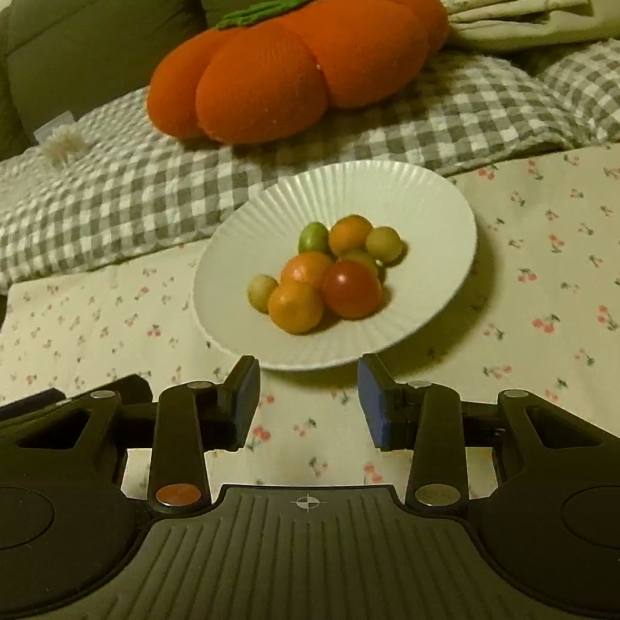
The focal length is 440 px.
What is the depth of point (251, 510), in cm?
5.5
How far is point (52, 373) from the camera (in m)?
0.367
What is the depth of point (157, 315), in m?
0.380
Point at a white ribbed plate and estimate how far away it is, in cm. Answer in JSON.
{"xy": [402, 188], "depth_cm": 35.2}
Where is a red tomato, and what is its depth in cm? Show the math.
Pixel: (352, 288)
Endpoints: (336, 262), (365, 317)
Size in pixels = √((365 − 336)² + (317 − 262)²) = 62 px
Real size ≈ 4.0 cm
Depth = focal length × real size / size in pixels = 440 × 4.0 / 62 = 28.4 cm
